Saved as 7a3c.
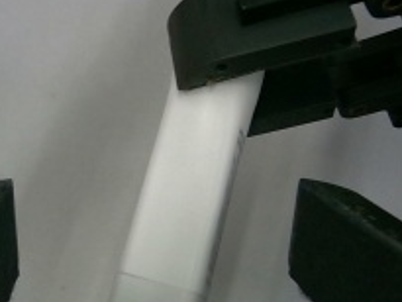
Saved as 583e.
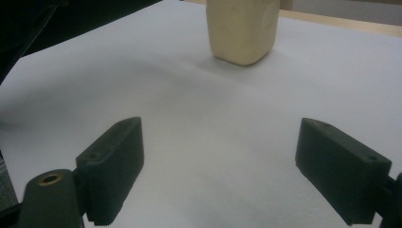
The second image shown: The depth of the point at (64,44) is 458 mm.
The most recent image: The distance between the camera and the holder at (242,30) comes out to 267 mm.
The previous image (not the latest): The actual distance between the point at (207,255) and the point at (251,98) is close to 40 mm.
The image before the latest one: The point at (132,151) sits 200 mm from the camera.
